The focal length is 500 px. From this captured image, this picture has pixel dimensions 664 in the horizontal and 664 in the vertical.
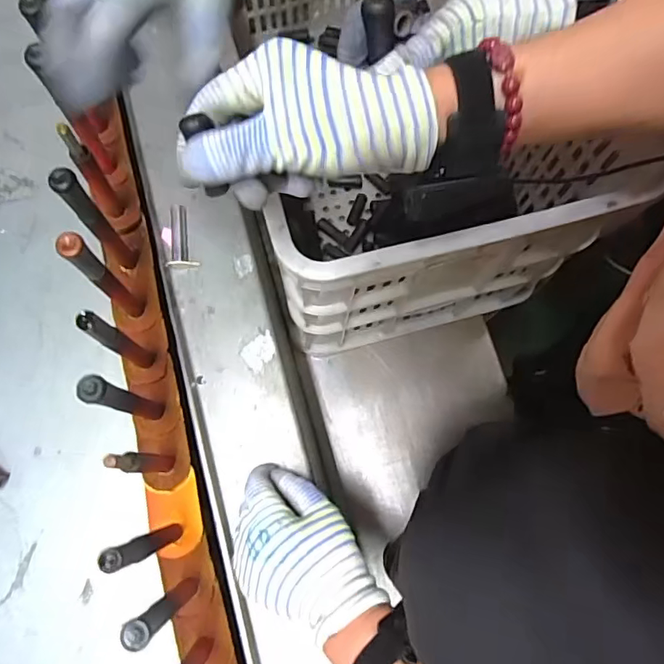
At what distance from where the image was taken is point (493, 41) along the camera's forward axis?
0.30 m

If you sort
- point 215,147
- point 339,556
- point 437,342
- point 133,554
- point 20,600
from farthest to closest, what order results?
point 437,342 > point 20,600 > point 339,556 > point 133,554 > point 215,147

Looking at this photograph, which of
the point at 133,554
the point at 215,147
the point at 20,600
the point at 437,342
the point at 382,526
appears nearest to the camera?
the point at 215,147

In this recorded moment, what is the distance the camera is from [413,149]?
0.31 m

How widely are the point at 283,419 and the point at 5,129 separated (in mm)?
453

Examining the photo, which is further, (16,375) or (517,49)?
(16,375)

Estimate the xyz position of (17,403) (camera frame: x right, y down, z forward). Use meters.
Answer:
(-0.312, 0.071, 0.480)

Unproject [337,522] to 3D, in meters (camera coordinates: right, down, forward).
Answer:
(0.005, 0.157, 0.400)

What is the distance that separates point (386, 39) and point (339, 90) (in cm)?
7.6

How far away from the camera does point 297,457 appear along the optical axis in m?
0.47

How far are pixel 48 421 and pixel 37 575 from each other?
141 mm

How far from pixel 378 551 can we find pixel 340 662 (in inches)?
10.55

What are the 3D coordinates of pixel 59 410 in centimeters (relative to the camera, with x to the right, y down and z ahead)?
(-27.0, 7.9, 48.2)

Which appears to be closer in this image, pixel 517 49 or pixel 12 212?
pixel 517 49

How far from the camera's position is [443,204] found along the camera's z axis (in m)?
0.69

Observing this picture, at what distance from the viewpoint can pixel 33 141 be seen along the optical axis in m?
0.55

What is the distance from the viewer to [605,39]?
0.29m

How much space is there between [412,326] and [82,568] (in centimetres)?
47.8

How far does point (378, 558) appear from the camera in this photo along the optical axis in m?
0.61

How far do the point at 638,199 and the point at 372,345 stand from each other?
344 millimetres

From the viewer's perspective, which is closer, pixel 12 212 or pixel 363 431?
pixel 12 212

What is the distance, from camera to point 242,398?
0.49 meters

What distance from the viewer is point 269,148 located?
0.30m
